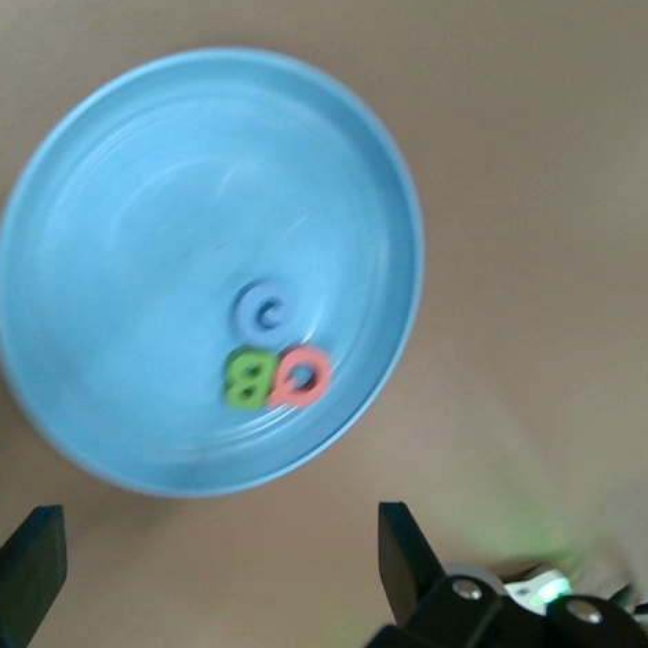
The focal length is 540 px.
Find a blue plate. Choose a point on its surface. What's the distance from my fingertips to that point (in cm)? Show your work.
Where the fingertips would meet: pixel (221, 513), depth: about 16.4 cm
Blue plate: pixel (218, 173), depth: about 23.9 cm
Forward = object depth - fingertip depth = 23.9 - 16.4 = 7.5 cm
Right of the fingertips: about -0.6 cm
Down from the fingertips: about -12.5 cm
Straight-line distance = sqrt(forward^2 + right^2 + down^2) = sqrt(7.5^2 + (-0.6)^2 + (-12.5)^2) = 14.6 cm
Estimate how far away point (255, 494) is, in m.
0.301
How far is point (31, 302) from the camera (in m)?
0.215
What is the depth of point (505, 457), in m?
0.382
